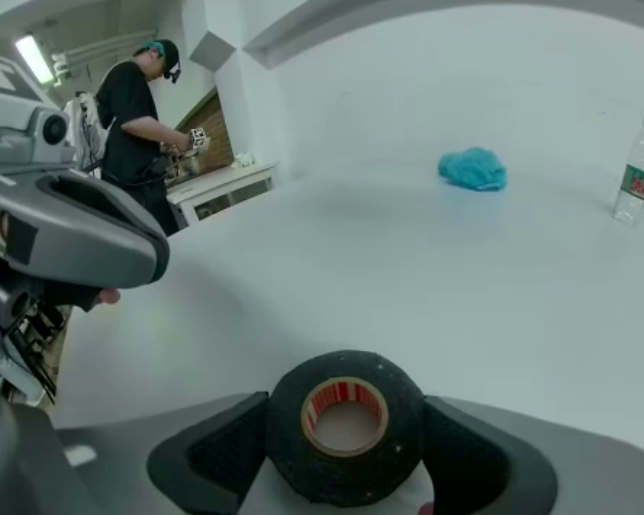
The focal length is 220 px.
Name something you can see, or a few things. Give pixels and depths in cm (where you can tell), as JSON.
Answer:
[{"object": "crumpled blue cloth", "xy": [472, 170], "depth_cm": 37.9}, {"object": "person", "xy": [129, 108]}, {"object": "clear water bottle", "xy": [633, 176]}]

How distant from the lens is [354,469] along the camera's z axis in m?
0.07

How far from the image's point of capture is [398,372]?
3.92 inches

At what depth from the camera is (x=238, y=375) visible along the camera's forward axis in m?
0.14

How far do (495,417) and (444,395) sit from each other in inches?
1.76

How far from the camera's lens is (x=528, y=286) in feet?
0.48

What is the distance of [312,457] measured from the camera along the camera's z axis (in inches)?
2.97

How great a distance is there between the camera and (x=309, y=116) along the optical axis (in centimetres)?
113.7

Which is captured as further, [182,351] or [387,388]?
[182,351]

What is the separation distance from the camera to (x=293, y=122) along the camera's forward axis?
124.0 cm

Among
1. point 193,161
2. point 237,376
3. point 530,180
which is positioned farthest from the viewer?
point 193,161

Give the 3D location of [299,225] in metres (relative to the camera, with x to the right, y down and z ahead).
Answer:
(-0.034, -0.049, 0.338)

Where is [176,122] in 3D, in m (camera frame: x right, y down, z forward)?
(-1.871, -1.765, 2.433)

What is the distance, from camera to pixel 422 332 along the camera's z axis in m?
0.14

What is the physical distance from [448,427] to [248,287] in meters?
0.21

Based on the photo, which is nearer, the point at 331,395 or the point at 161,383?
the point at 331,395

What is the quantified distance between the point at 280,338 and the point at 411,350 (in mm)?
96

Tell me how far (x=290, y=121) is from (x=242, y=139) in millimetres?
364
